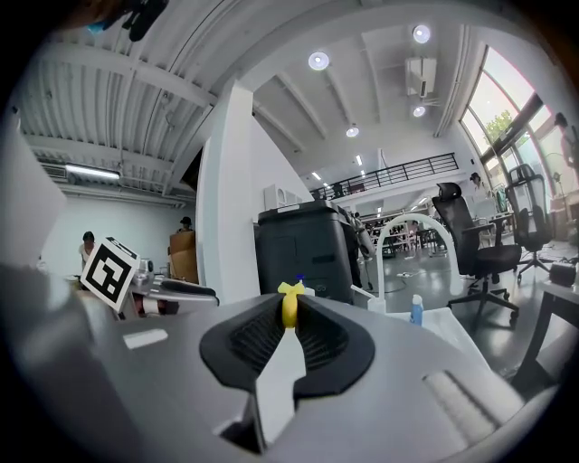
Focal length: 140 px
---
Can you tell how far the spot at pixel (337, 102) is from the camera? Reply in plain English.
The distance from the camera to the spot at pixel (337, 102) is 148.9 in.
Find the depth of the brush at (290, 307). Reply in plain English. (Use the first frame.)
From the lens, the brush at (290, 307) is about 3.7 in away.
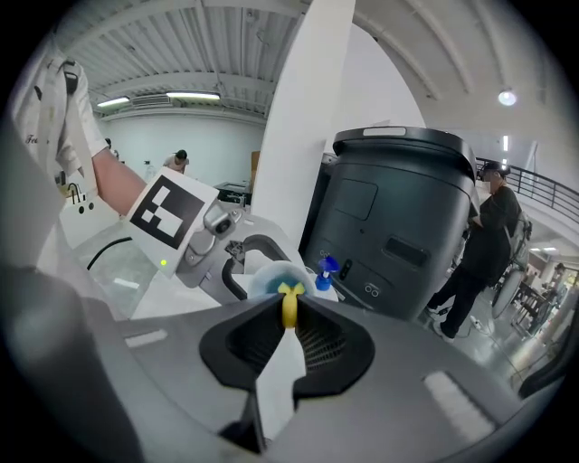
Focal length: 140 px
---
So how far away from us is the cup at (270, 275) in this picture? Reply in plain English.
The camera is separated from the cup at (270, 275) by 6.1 in.
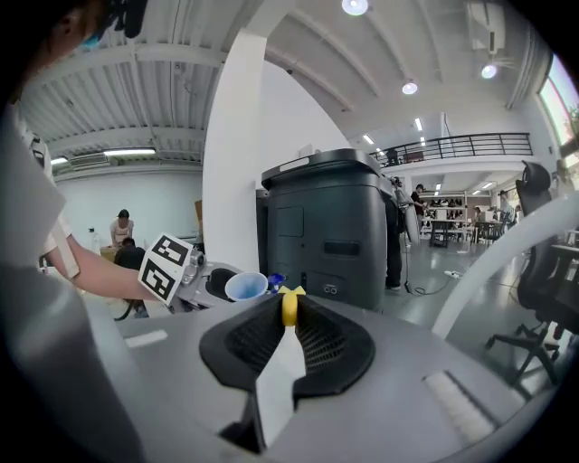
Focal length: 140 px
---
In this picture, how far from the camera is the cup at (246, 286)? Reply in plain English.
The camera sees the cup at (246, 286) at a depth of 9.6 in.
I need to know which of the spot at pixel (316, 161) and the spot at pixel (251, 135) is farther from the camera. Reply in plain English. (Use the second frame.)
Of the spot at pixel (316, 161) and the spot at pixel (251, 135), the more remote from the camera is the spot at pixel (251, 135).
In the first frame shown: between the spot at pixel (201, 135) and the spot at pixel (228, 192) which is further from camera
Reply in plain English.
Comparing how far the spot at pixel (201, 135) and the spot at pixel (228, 192) are from the camera, the farther is the spot at pixel (201, 135).
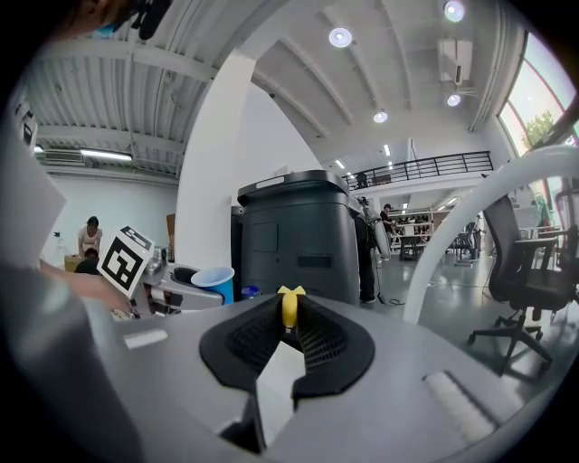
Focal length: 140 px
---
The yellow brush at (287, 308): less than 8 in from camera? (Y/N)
Y
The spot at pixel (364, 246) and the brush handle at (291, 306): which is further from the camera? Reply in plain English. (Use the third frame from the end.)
For the spot at pixel (364, 246) versus the brush handle at (291, 306), the deeper object is the spot at pixel (364, 246).
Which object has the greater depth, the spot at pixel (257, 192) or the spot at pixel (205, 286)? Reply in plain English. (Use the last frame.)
Of the spot at pixel (257, 192) and the spot at pixel (205, 286), the camera is farther from the spot at pixel (257, 192).
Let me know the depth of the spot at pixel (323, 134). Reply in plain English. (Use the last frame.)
The image puts the spot at pixel (323, 134) at a depth of 199.8 in.
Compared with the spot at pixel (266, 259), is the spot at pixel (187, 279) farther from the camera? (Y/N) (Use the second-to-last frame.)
N
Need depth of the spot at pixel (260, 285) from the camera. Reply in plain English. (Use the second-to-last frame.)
The distance from the camera to the spot at pixel (260, 285) is 9.5 in.
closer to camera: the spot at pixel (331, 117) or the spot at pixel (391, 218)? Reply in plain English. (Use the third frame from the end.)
Weighing the spot at pixel (331, 117) against the spot at pixel (391, 218) for camera distance, the nearer is the spot at pixel (391, 218).
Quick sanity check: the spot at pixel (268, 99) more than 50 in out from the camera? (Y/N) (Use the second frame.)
Y
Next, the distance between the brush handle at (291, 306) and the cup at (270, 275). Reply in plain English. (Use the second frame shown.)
The real-world distance between the brush handle at (291, 306) and the cup at (270, 275) is approximately 2.6 in.
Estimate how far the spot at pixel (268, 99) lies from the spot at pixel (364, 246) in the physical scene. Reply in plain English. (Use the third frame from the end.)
The Euclidean distance from the spot at pixel (364, 246) to the spot at pixel (268, 99) measures 134.5 in.
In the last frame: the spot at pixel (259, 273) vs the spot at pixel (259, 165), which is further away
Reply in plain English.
As for the spot at pixel (259, 273) and the spot at pixel (259, 165), the farther away is the spot at pixel (259, 165).
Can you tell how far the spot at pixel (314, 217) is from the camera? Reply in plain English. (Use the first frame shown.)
The camera sees the spot at pixel (314, 217) at a depth of 30.1 in.
